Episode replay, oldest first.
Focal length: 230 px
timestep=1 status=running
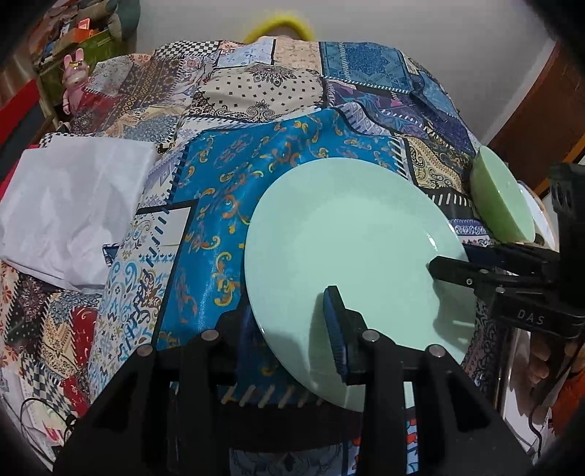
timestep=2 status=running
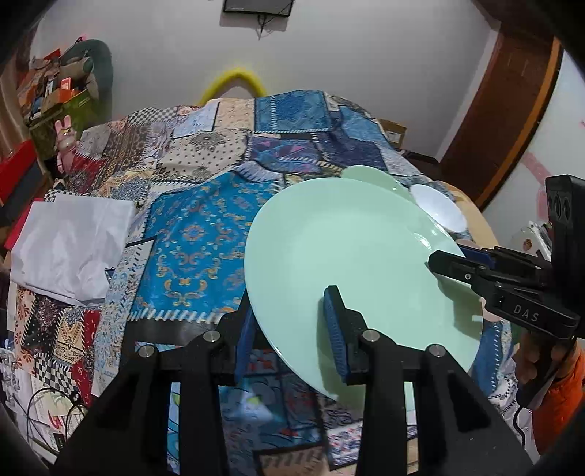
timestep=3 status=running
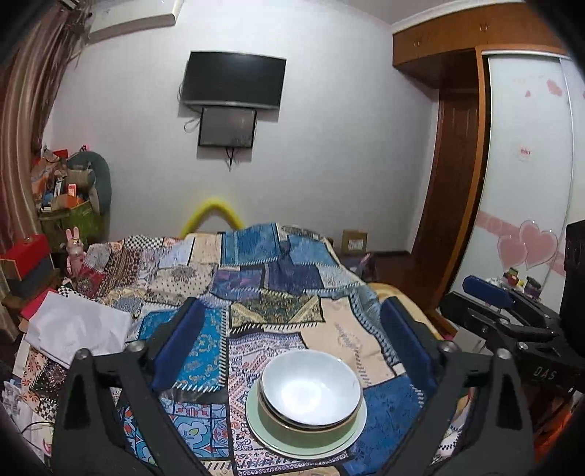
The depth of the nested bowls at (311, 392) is thirty centimetres.
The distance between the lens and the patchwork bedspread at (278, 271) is eighty centimetres.
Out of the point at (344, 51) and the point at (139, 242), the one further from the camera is the point at (344, 51).
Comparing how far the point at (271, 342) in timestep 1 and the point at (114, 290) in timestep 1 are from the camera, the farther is the point at (114, 290) in timestep 1.
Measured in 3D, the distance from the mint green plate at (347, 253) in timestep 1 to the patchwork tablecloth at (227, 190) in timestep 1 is nine centimetres.
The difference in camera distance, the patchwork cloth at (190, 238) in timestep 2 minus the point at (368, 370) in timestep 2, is twenty-two centimetres.
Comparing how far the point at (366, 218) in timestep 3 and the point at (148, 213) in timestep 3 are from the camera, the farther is the point at (366, 218) in timestep 3.
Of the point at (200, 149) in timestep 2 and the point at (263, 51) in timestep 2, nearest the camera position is the point at (200, 149) in timestep 2.
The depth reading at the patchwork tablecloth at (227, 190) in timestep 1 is fifteen centimetres.
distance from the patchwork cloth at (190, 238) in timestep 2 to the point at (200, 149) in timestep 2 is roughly thirty-two centimetres
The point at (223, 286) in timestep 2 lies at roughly twenty-five centimetres from the camera.
